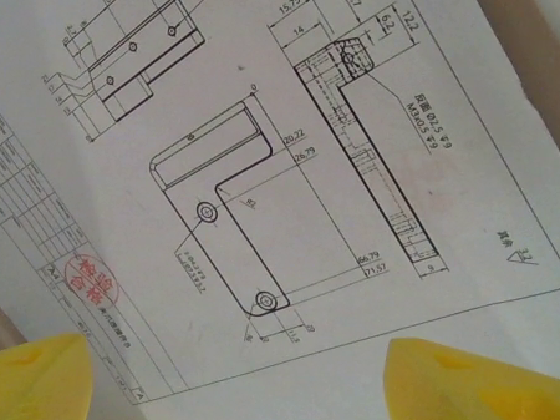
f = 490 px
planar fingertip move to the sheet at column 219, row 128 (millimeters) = left by 6, up by 21
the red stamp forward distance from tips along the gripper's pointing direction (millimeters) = 86
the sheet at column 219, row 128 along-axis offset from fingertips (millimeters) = 70
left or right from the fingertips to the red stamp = left
